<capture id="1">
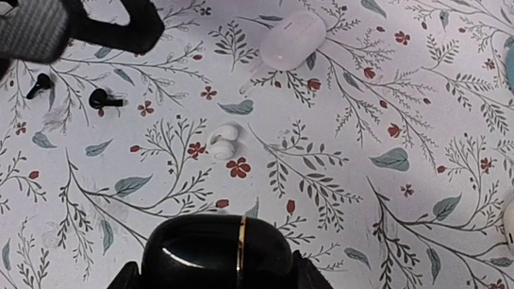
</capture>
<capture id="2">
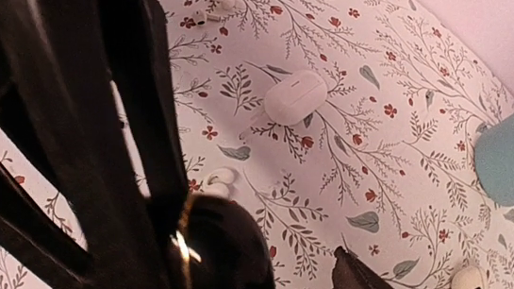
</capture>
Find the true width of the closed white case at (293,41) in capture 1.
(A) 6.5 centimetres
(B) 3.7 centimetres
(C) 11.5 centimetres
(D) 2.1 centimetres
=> B
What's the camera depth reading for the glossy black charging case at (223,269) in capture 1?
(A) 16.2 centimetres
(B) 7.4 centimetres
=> B
